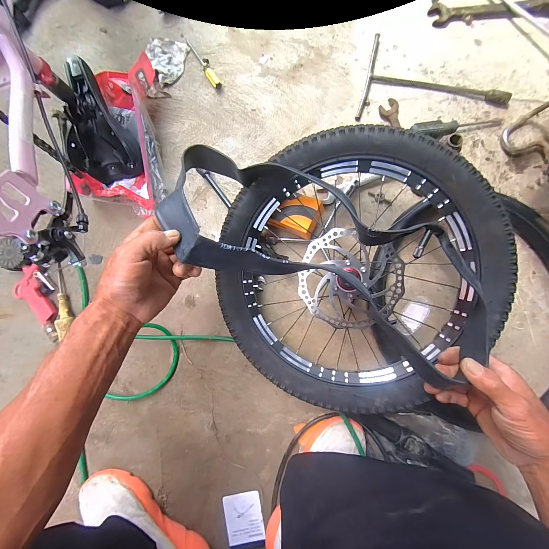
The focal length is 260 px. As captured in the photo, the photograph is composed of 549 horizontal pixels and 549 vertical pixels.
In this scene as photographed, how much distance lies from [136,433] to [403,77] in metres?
0.907

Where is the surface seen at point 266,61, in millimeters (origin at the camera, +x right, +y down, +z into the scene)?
(-19, -479, 576)

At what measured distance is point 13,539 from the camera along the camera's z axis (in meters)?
0.206

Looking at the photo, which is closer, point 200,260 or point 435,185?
point 200,260

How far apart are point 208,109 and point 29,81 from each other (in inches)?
12.71

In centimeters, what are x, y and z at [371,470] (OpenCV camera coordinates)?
(11.0, 22.3, 29.2)

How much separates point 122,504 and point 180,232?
49.3cm

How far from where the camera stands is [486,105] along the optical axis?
0.531m

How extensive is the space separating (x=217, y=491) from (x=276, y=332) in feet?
1.079

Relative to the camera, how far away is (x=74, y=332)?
25.9cm

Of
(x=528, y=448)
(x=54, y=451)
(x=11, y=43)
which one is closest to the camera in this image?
(x=54, y=451)

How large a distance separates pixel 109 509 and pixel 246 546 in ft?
0.857

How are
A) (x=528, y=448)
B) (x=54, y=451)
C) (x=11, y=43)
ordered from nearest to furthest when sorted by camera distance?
1. (x=54, y=451)
2. (x=528, y=448)
3. (x=11, y=43)

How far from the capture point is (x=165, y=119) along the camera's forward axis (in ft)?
1.891

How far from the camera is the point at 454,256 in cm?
30.8

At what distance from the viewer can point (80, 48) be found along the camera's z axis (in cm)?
63.9

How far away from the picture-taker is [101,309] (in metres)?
0.269

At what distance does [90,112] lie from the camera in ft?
1.644

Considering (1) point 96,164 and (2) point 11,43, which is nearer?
(2) point 11,43

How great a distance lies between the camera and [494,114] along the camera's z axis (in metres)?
0.531

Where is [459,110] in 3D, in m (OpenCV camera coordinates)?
(0.385, -0.340, 0.531)

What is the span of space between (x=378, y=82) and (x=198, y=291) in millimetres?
577

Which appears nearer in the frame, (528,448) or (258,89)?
(528,448)
